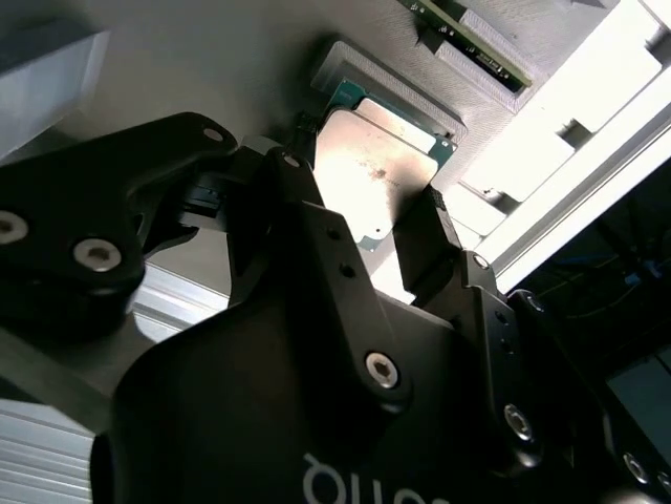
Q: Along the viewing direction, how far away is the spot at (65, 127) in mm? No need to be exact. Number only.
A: 163
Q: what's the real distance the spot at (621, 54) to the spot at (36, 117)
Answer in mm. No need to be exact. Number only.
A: 203
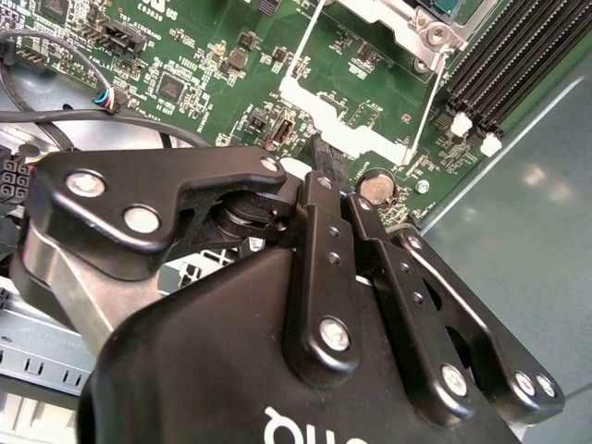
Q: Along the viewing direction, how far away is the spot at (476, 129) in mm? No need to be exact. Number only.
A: 178
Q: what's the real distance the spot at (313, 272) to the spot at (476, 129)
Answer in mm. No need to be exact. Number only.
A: 142
